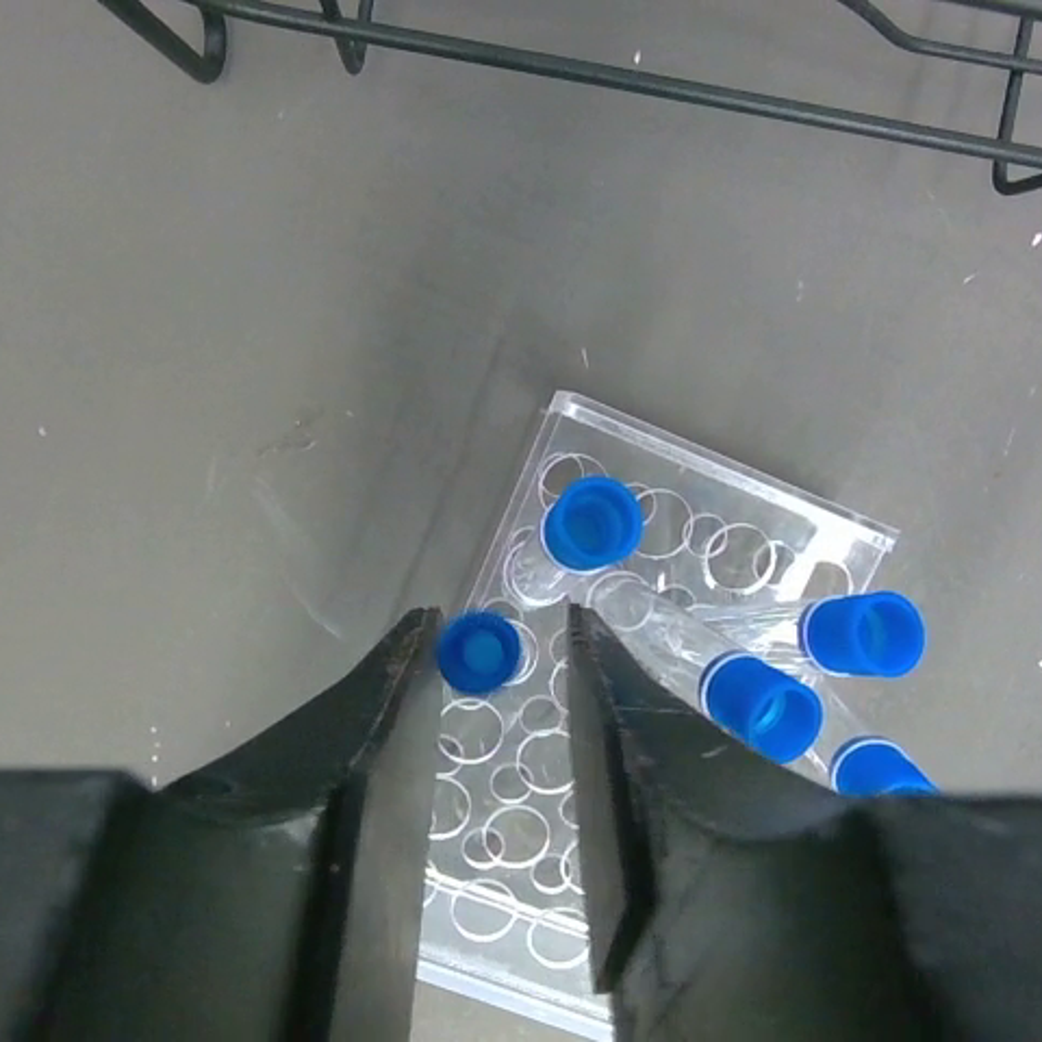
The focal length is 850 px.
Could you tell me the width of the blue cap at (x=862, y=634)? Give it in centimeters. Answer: 1.2 centimeters.
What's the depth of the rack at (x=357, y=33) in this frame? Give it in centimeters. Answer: 13.5 centimeters.
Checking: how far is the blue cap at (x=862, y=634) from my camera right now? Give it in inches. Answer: 4.8 inches.
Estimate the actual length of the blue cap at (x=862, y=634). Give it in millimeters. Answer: 17 millimeters.
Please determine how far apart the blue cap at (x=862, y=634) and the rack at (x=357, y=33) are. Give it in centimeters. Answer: 12.2 centimeters.
